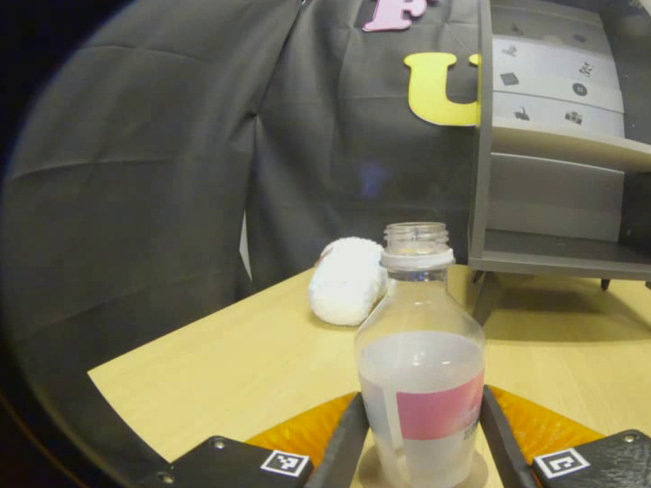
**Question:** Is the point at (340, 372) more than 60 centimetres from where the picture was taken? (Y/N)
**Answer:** N

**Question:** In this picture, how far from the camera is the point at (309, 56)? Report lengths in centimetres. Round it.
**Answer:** about 89 centimetres

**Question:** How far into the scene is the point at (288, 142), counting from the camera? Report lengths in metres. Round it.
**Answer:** about 0.95 metres

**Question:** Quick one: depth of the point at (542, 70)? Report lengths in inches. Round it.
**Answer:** about 17 inches

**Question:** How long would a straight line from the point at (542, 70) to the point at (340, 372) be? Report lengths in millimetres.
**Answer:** about 820 millimetres

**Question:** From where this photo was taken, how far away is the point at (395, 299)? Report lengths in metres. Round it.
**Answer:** about 0.12 metres

